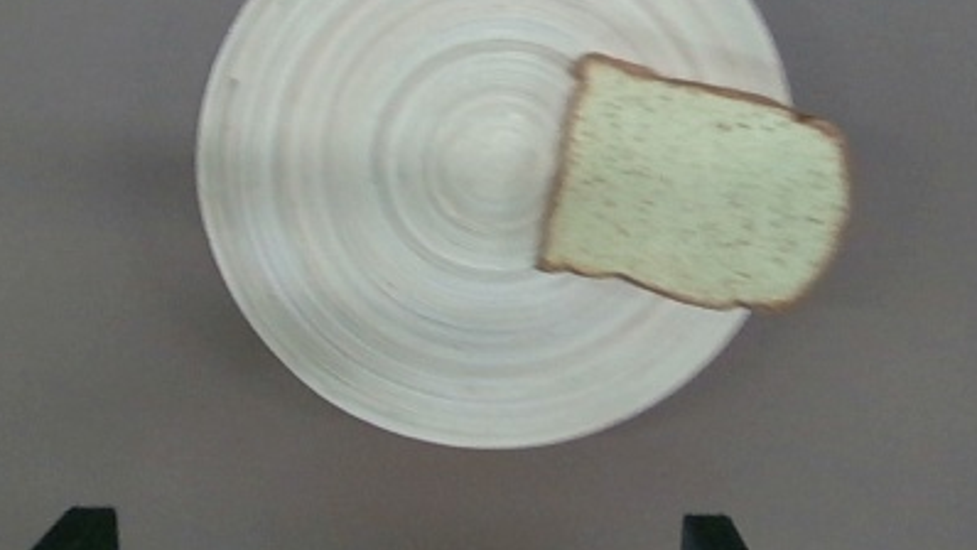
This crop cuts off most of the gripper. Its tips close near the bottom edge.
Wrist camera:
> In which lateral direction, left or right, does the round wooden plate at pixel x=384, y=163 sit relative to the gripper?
left
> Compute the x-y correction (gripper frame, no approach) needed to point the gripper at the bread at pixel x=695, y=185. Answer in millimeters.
right: 125 millimeters, up: 29 millimeters
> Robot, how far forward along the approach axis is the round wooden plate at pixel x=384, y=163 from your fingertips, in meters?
0.345 meters
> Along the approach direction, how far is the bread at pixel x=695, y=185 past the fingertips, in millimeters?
313 millimeters
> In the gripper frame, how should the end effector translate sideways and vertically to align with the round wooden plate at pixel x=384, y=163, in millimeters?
left: 33 millimeters, up: 37 millimeters
